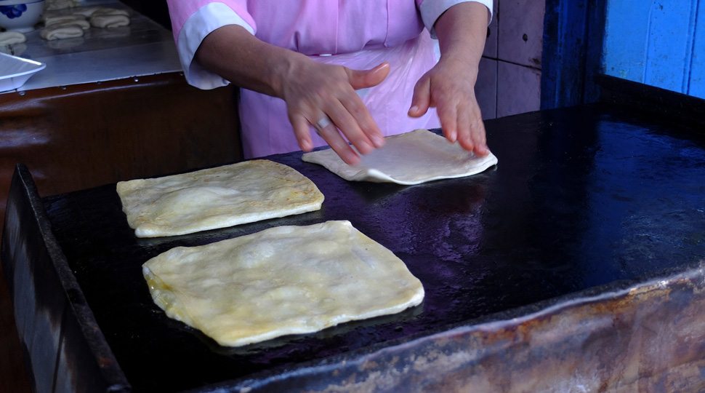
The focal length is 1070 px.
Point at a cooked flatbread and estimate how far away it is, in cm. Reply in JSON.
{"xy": [280, 282], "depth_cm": 113.5}
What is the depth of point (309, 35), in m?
1.61
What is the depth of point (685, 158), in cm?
143.4
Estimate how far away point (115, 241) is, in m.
1.26
